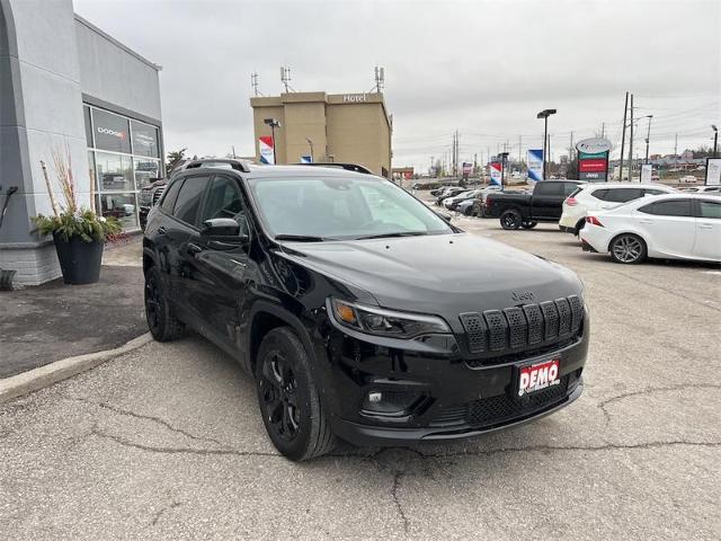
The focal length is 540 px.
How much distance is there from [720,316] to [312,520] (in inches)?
253

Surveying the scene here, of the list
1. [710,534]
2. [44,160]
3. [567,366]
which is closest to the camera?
[710,534]

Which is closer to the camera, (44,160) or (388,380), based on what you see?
(388,380)

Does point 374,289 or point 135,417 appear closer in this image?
point 374,289

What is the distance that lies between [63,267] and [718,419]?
25.9ft

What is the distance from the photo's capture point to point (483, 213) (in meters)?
27.1

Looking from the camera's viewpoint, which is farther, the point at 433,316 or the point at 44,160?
the point at 44,160

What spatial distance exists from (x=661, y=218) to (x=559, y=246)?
3.96 metres

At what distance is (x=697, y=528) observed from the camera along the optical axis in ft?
8.71

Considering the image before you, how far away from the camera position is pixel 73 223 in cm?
774

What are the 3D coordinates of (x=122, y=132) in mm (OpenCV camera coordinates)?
(-6237, -3612, 14203)

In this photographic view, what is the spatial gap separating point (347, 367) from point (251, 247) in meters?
1.30

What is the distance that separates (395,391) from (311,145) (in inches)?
1999

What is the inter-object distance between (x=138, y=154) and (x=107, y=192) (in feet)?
8.33

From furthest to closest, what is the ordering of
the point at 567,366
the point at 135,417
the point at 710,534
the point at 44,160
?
the point at 44,160
the point at 135,417
the point at 567,366
the point at 710,534

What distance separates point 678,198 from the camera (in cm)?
1078

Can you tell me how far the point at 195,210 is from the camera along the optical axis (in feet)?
15.9

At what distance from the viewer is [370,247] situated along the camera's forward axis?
139 inches

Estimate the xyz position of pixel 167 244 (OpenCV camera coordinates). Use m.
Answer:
(-1.83, -0.25, 5.13)

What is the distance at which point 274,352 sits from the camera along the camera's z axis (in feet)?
10.8

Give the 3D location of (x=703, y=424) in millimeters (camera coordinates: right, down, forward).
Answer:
(2402, 1077, 3799)

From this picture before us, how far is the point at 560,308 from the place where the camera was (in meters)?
3.09

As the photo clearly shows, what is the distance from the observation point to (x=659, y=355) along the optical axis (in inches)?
210
